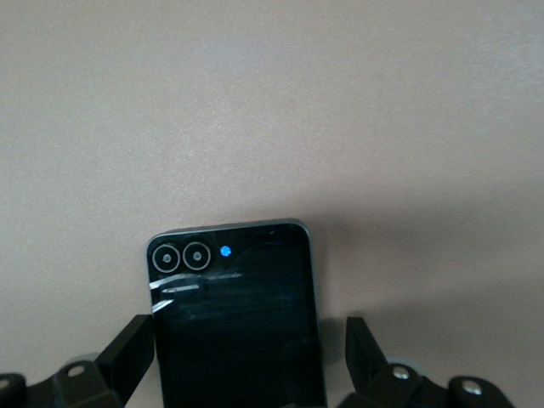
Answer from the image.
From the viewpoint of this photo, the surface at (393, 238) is 149 mm away.
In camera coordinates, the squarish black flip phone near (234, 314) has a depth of 137 mm.
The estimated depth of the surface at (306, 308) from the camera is 137 mm.
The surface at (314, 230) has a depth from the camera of 151 mm.
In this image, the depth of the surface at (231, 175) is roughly 152 mm.
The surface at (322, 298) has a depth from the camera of 152 mm.
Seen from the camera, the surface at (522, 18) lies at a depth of 142 mm.
